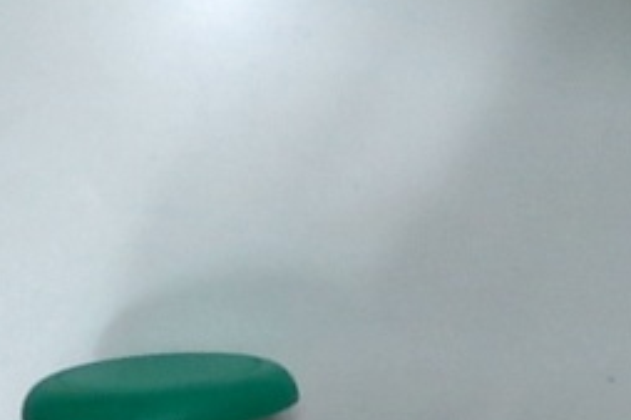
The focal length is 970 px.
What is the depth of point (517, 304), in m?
0.198
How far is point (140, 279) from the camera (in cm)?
19.6
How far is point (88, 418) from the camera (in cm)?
12.9
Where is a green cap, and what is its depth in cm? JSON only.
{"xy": [152, 413], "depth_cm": 12.8}
